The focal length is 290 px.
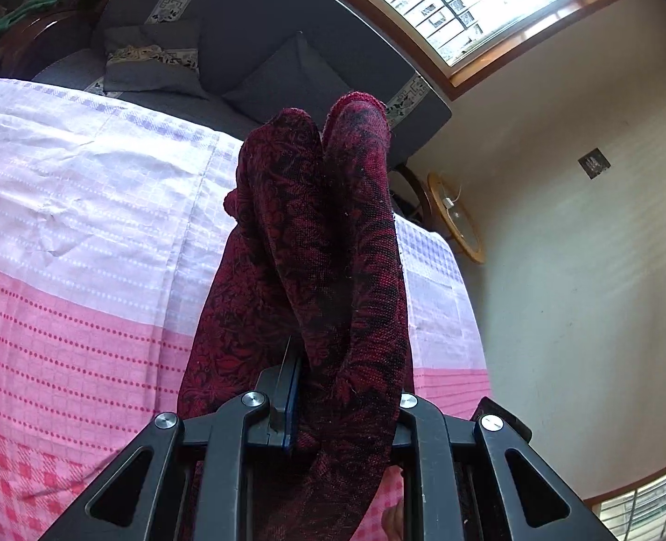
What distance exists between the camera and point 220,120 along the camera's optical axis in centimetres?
81.0

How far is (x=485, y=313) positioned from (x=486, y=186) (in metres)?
0.845

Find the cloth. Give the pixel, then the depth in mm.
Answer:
[327, 235], 91 mm

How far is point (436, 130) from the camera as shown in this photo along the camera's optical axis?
4.048ft

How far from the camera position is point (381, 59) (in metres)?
0.897

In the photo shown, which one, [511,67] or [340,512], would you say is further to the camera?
[511,67]

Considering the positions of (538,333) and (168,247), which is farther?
(538,333)

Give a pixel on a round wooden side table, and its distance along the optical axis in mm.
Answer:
[458, 225], 1332 mm

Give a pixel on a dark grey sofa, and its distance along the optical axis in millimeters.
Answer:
(280, 24), 710 millimeters

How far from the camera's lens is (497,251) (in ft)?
5.218

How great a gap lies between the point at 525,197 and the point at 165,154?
6.106ft

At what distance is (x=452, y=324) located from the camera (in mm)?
605

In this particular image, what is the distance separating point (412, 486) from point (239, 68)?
3.701 feet

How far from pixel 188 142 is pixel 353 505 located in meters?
0.403

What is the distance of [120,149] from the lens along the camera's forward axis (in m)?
0.246

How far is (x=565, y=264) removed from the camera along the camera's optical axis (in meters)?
1.223

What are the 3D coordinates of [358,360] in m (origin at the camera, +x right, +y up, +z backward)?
(0.007, -0.023, -0.072)

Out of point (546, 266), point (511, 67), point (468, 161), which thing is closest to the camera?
point (511, 67)

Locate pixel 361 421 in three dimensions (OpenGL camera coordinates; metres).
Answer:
(0.008, -0.039, -0.068)

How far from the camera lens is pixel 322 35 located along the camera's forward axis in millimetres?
773
